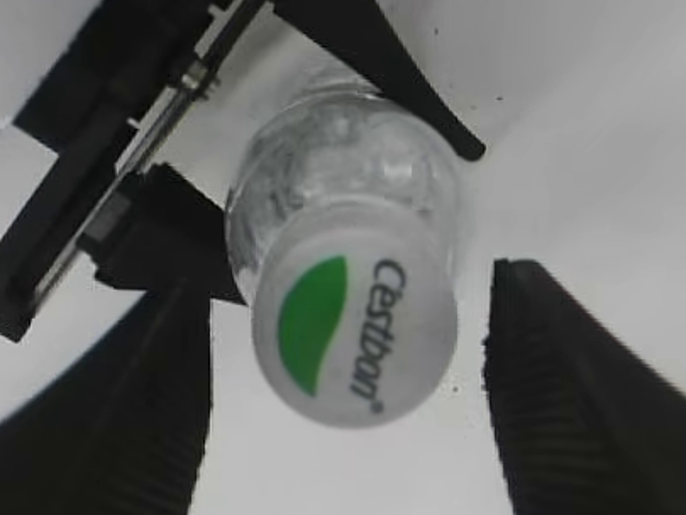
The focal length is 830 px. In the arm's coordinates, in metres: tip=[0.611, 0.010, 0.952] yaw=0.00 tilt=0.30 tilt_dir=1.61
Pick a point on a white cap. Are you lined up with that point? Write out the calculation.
White cap: at (354, 312)
Going straight down, the gripper lands at: (353, 326)
Gap right in the picture ≈ 0.000 m
Gap up in the picture ≈ 0.003 m
Picture right, in the arm's axes = (cos(yaw), sin(yaw)) = (cos(0.00), sin(0.00)) = (1.000, 0.000)
Picture up, in the arm's axes = (-sin(yaw), cos(yaw)) = (0.000, 1.000)
Move = gap right × picture right + gap up × picture up = 0.000 × (1.000, 0.000) + 0.003 × (0.000, 1.000) = (0.000, 0.003) m
Goal = tip + move = (0.611, 0.010) + (0.000, 0.003) = (0.611, 0.013) m
Distance to move = √(0.000² + 0.003²) = 0.003 m
Lined up (within 0.02 m)? 0.003 < 0.02, so yes
